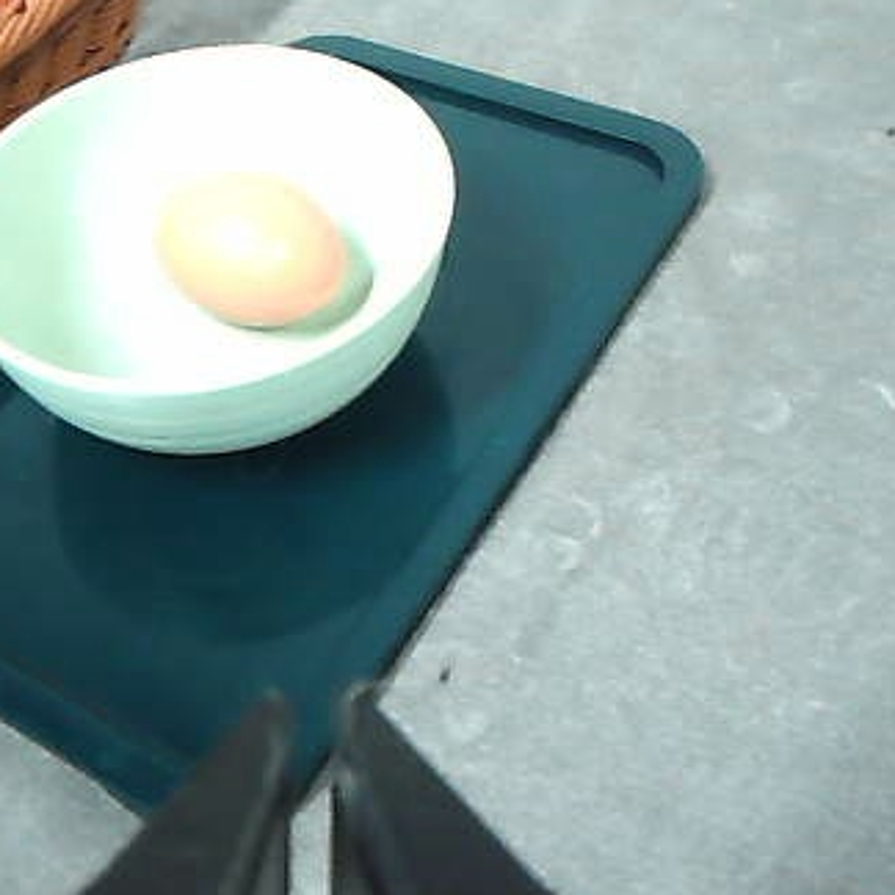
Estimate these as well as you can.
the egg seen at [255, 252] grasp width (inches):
2
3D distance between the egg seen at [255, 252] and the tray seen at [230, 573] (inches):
3
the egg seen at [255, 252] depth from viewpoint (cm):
34
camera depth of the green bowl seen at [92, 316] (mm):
361
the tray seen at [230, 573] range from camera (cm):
32
